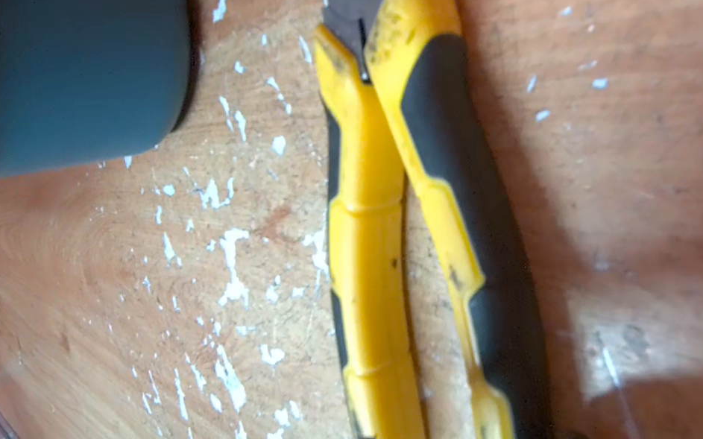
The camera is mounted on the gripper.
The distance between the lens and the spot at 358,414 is 0.124 m.
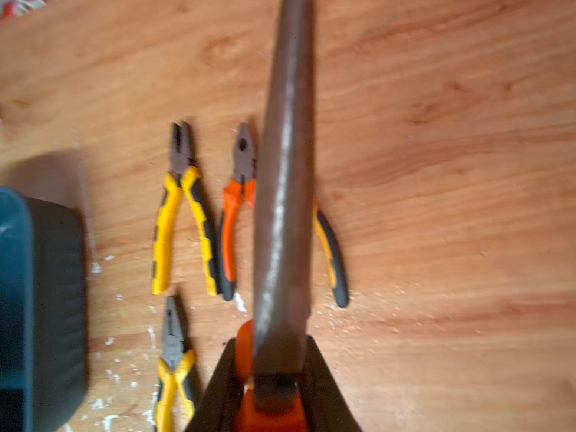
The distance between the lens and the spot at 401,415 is 0.222 m.
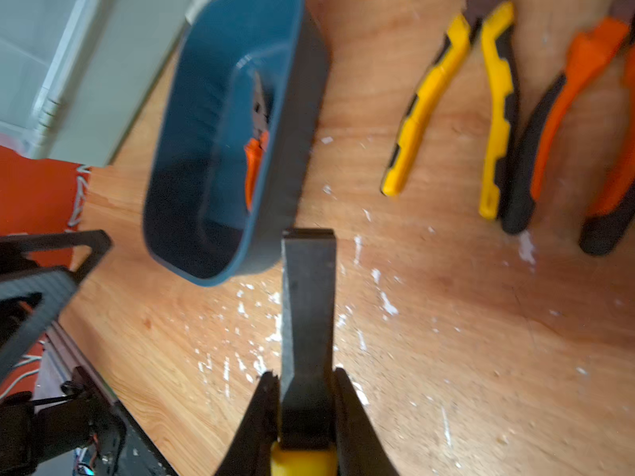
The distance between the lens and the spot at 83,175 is 0.571 m.
